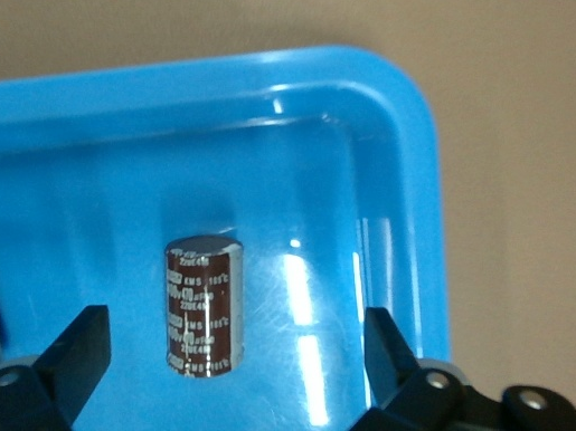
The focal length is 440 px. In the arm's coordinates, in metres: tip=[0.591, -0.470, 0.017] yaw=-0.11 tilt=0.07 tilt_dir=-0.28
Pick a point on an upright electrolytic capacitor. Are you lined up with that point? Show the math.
Upright electrolytic capacitor: at (204, 306)
Going straight down, the gripper lands at: (236, 331)
Gap right in the picture ≈ -0.012 m
Gap up in the picture ≈ 0.016 m
Picture right, in the arm's axes = (cos(yaw), sin(yaw)) = (cos(-0.11), sin(-0.11)) = (0.994, -0.110)
Picture up, in the arm's axes = (-sin(yaw), cos(yaw)) = (0.110, 0.994)
Move = gap right * picture right + gap up * picture up = -0.012 * (0.994, -0.110) + 0.016 * (0.110, 0.994) = (-0.010, 0.017) m
New position = tip + move = (0.591, -0.470) + (-0.010, 0.017) = (0.581, -0.453) m
Length of the move = sqrt((-0.010)^2 + 0.017^2) = 0.01972 m
Lined up (within 0.02 m)? 0.01972 < 0.02, so yes
